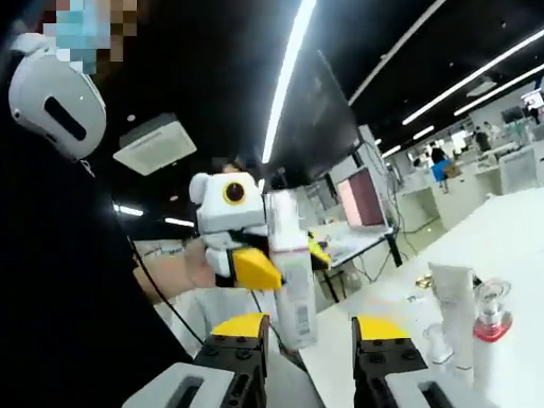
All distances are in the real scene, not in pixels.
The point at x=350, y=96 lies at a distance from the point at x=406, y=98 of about 1.49 m.
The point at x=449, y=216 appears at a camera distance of 2.32 m.
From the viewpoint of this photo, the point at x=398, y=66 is 2.74 m away.
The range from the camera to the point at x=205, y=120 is 2.97 m.
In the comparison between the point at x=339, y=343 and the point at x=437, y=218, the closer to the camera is the point at x=339, y=343.
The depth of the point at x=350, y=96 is 3.59 m.
